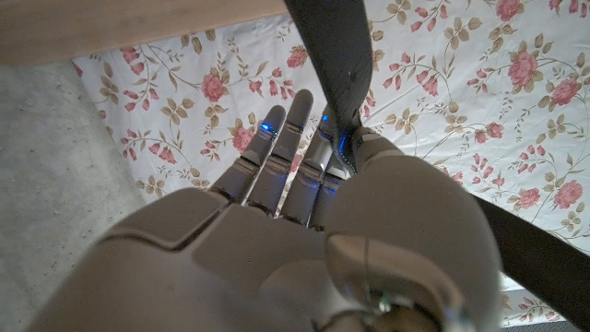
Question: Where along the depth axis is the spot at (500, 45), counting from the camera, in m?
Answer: Roughly 0.405 m from the viewpoint.

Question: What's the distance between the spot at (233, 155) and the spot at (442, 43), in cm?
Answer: Best guess: 48.1 cm.

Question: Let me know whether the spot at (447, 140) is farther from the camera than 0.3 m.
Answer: Yes

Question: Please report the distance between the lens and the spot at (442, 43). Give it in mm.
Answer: 404 mm or so.

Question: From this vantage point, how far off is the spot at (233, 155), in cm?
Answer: 47.0 cm.

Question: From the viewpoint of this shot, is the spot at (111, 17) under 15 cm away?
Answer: No

